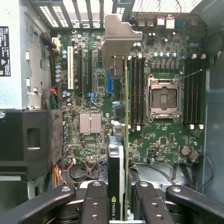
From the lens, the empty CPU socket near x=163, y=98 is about 40 cm away.
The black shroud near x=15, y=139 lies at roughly 24 cm from the camera.
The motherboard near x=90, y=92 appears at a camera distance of 38 cm.
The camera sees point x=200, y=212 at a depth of 9 cm.
